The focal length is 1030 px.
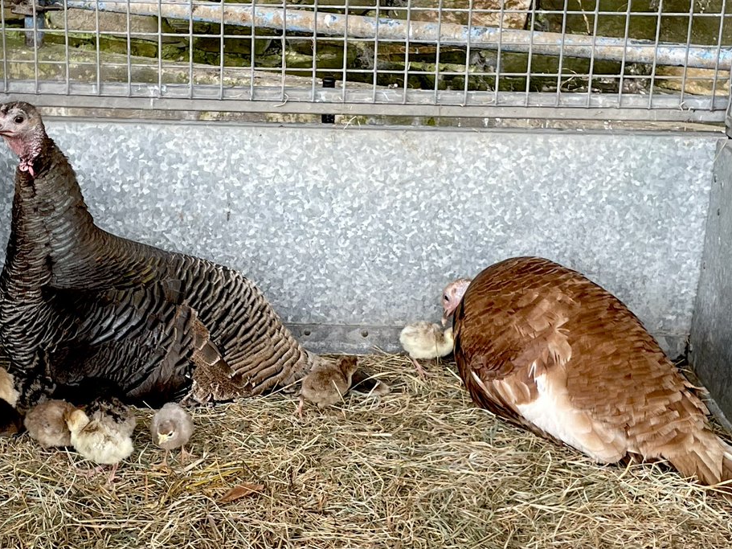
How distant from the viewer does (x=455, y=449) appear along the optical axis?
3.67 m

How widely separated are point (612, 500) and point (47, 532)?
69.8 inches

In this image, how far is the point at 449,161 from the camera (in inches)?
163

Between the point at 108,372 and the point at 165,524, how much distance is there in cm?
73

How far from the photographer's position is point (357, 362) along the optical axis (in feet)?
13.5

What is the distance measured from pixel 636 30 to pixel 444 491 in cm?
319

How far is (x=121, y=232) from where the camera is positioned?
4.15 m

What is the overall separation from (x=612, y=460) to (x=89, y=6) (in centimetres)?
261

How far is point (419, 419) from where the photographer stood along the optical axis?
3.90 m

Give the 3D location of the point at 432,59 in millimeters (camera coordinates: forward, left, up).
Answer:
(5607, -364, 1175)

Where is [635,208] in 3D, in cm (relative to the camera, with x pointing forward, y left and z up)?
(423, -111, 27)

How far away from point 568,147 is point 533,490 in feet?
4.79

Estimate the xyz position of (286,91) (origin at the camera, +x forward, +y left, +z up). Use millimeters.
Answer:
(4150, 322, 742)

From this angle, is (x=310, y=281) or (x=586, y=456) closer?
(x=586, y=456)

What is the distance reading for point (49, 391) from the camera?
370cm

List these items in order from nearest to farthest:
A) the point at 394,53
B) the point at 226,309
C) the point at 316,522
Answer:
the point at 316,522, the point at 226,309, the point at 394,53

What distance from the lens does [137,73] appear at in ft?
16.3

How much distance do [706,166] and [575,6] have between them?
70.0 inches

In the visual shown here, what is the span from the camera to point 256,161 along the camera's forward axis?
13.5 feet

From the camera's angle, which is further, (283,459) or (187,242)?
(187,242)

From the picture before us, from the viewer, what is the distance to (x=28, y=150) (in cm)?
361

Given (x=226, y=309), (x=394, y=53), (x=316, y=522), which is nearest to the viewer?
(x=316, y=522)
